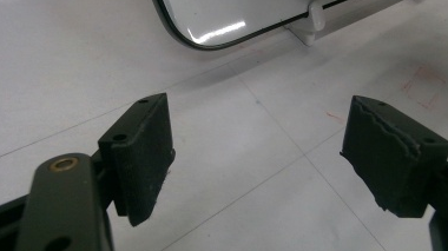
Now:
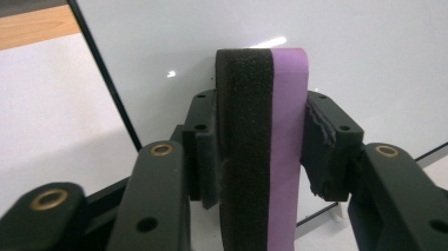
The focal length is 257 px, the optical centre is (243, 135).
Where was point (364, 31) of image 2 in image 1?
out of view
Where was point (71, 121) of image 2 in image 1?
out of view
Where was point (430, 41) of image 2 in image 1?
out of view
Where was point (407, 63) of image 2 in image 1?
out of view
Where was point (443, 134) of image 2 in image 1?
out of view
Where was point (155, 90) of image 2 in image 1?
out of view
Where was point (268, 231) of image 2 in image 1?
out of view
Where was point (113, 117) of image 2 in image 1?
out of view
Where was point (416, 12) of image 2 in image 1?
out of view
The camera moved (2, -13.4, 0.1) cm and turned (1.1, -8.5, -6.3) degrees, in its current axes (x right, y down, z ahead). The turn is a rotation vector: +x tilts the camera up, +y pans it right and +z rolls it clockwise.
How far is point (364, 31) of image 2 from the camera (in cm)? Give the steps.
Same point in image 1: out of view, so can't triangulate
Estimated depth: about 15.4 cm
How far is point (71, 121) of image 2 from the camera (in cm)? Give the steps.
Same point in image 1: out of view, so can't triangulate
Estimated depth: about 24.1 cm
